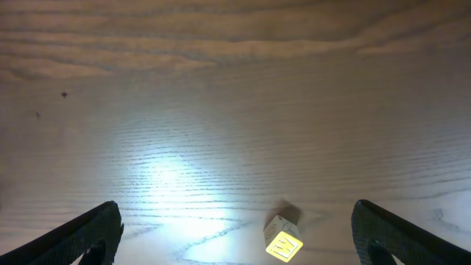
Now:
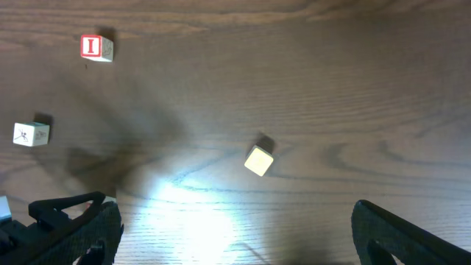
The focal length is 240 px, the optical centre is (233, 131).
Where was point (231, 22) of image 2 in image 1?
[247, 54]
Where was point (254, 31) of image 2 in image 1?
[280, 68]
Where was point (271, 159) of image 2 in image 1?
[300, 243]
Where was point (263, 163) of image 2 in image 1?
[289, 249]
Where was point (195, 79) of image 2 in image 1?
[196, 134]
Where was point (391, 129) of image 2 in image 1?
[451, 195]
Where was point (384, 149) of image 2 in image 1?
[438, 219]
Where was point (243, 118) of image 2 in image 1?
[262, 183]
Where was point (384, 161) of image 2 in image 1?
[435, 232]
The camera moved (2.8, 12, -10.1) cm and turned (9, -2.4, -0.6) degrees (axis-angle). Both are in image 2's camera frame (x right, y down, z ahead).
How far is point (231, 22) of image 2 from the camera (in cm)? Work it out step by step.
In image 1: (247, 54)
Lens distortion: small
Without the rotation = (247, 54) rotated by (-9, 2.4, 0.6) degrees = (257, 94)
Shift in y = 94 - 22 = 72 px
Pixels from centre = 94 - 131 = -37 px
Depth = (focal length × move down - pixels from centre × move ahead) / shift = (240 × 12 - (-37) × (-10.1)) / 72 = (2880 - 373.7) / 72 = 2506.3 / 72 = 34.8 cm
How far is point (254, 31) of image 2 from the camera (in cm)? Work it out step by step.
In image 1: (280, 68)
Lens distortion: small
Without the rotation = (280, 68) rotated by (-9, 2.4, 0.6) degrees = (290, 107)
Shift in y = 107 - 31 = 76 px
Pixels from centre = 107 - 131 = -24 px
Depth = (focal length × move down - pixels from centre × move ahead) / shift = (240 × 12 - (-24) × (-10.1)) / 76 = (2880 - 242.4) / 76 = 2637.6 / 76 = 34.7 cm
